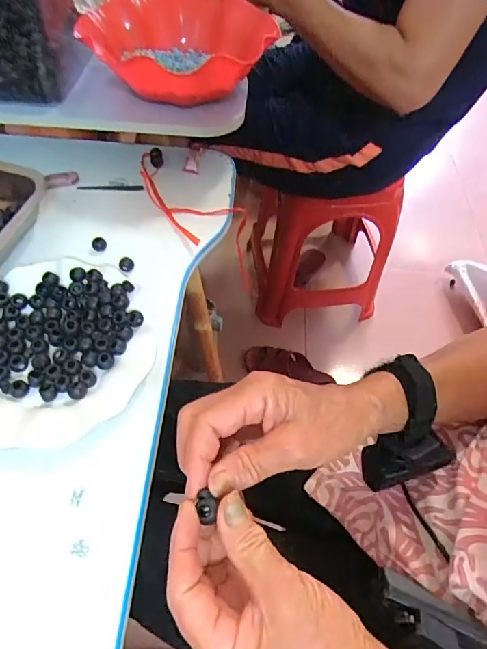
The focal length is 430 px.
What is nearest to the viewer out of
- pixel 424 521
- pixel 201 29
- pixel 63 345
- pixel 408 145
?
pixel 424 521

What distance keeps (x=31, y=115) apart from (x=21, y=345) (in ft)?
0.92

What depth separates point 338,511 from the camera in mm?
415

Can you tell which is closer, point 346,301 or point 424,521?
point 424,521

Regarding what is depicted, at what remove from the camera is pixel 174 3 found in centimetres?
55.3

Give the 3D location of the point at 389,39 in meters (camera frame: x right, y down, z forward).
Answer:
(0.186, -0.363, 0.536)

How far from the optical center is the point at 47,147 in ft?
1.92

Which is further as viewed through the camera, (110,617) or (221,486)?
(110,617)

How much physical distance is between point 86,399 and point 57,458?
0.05 meters

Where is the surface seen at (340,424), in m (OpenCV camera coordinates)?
(0.063, 0.064, 0.277)

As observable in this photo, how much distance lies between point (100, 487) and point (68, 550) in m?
0.05

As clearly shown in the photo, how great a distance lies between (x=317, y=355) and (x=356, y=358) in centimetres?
13.9

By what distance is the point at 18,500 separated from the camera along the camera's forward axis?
0.33 metres

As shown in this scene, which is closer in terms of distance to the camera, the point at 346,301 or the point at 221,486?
the point at 221,486

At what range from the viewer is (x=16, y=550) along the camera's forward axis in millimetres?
321

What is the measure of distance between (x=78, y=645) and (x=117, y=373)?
0.646 feet

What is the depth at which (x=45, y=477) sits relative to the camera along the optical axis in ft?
1.11

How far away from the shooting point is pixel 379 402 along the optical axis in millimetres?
302

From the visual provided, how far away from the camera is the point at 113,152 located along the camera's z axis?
0.59m

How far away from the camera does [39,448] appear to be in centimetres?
34.4

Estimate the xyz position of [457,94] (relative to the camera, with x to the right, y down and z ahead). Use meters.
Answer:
(0.343, -0.369, 0.674)

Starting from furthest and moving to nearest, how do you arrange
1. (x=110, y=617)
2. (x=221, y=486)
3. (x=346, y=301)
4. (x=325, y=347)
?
(x=325, y=347) > (x=346, y=301) > (x=110, y=617) > (x=221, y=486)

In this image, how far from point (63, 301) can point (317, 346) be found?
36.64 inches
